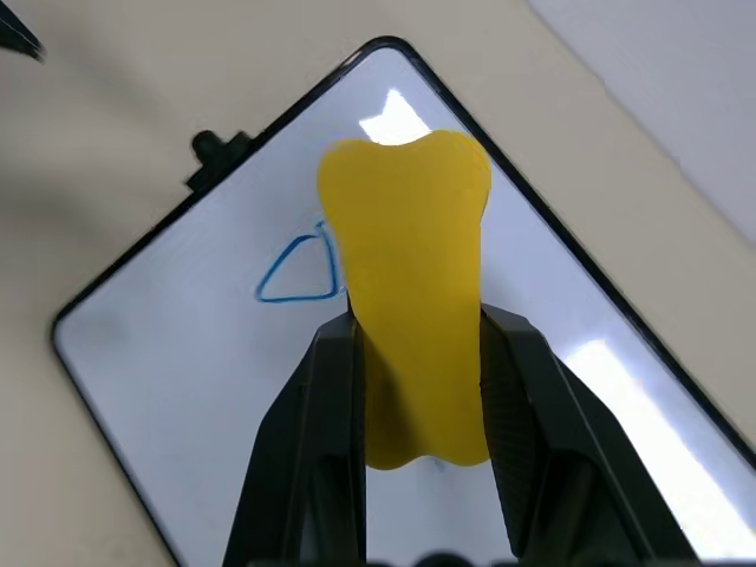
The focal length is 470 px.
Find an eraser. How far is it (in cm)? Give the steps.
Pixel: (408, 319)
Edge pixels: (402, 144), (416, 457)
Apparent span = sqrt((416 - 402)^2 + (457 - 144)^2) = 313 px
Physical span ≈ 6.4 cm
Distance from the camera = focal length * physical span / apparent span = 470 * 6.4 / 313 = 9.6 cm
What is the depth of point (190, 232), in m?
0.21
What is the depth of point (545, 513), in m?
0.07
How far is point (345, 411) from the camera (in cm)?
6.6
